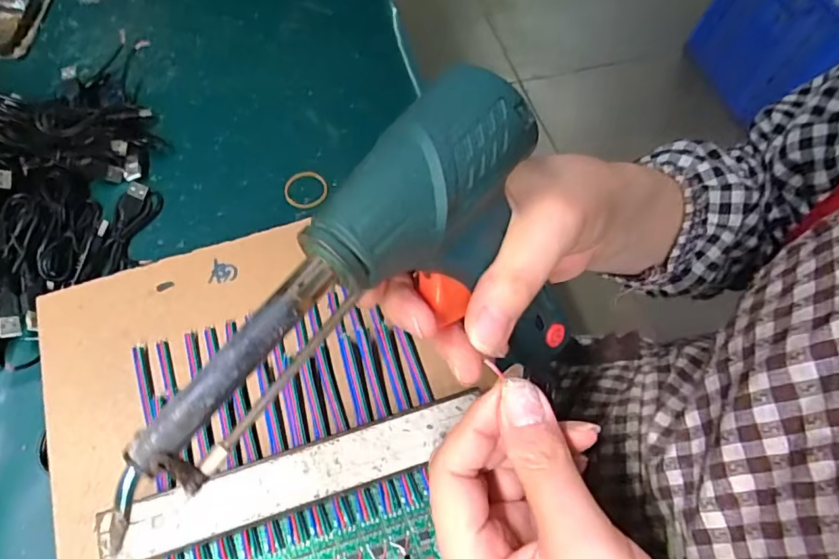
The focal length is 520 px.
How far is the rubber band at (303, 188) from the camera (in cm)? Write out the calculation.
Edges: (283, 190), (329, 190)
Actual size across the line of sight ≈ 3.4 cm
Apparent size = 329 - 283 = 46 px
Depth = focal length × actual size / apparent size = 520 × 3.4 / 46 = 38.4 cm
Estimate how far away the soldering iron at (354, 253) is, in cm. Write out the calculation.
Edges: (507, 82), (110, 553)
Actual size across the line of sight ≈ 20.3 cm
Apparent size = √((507 - 110)² + (553 - 82)²) = 616 px
Depth = focal length × actual size / apparent size = 520 × 20.3 / 616 = 17.1 cm
